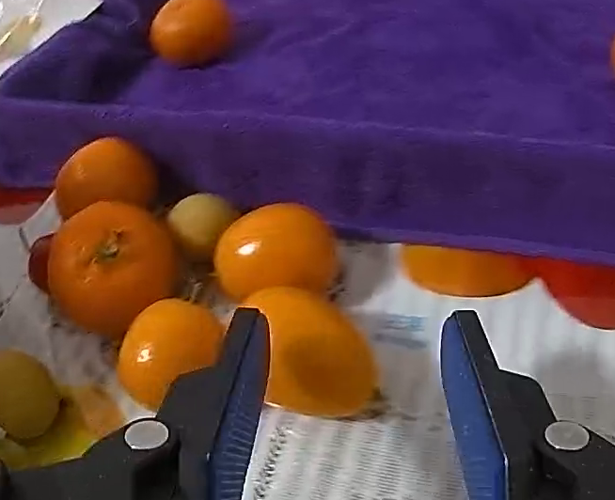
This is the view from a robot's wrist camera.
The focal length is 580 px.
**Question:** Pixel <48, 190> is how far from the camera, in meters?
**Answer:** 0.248 m.

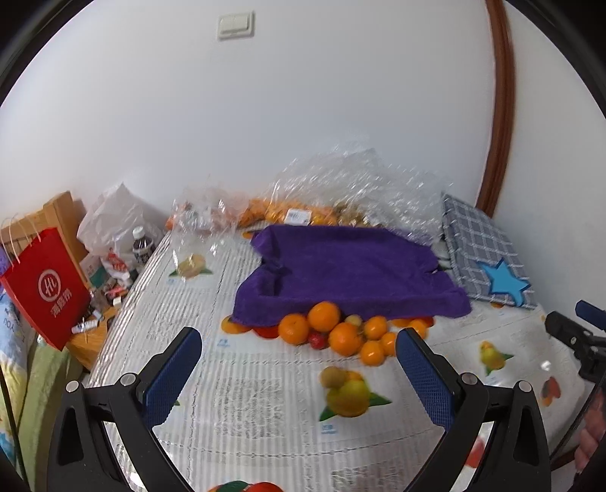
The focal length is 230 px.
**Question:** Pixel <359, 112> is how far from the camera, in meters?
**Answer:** 0.490 m.

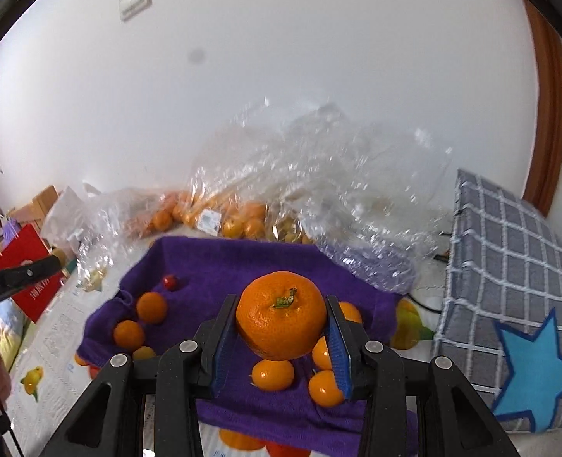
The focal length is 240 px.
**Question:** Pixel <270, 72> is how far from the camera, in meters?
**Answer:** 0.339 m.

